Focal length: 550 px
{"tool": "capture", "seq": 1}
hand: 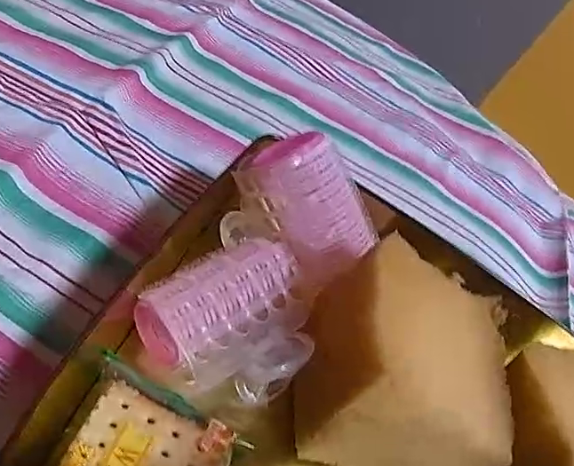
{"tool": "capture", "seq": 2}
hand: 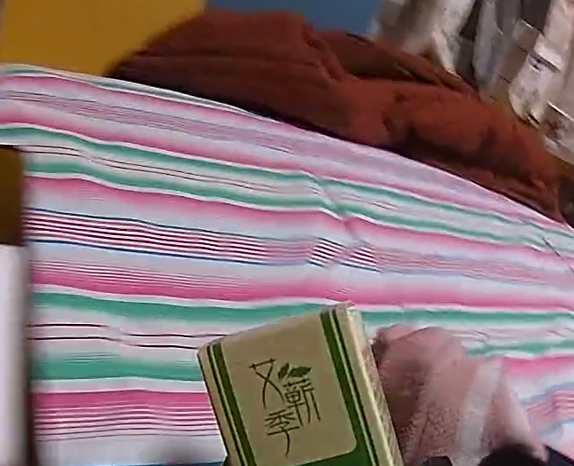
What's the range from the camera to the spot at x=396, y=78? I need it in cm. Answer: about 77 cm
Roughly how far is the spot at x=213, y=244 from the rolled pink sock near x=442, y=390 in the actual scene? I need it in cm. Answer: about 24 cm
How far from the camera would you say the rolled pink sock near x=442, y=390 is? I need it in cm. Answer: about 14 cm
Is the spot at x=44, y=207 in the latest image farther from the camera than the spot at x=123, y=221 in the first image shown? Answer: yes
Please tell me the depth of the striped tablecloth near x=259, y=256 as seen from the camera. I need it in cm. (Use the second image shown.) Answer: about 37 cm
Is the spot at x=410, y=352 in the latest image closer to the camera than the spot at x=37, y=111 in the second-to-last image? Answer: yes
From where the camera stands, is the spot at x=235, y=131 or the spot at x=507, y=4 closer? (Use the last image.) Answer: the spot at x=235, y=131
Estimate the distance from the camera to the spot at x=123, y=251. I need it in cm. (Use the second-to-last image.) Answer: about 23 cm
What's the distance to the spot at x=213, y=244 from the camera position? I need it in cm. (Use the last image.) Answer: about 36 cm
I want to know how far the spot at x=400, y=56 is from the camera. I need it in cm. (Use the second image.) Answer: about 76 cm
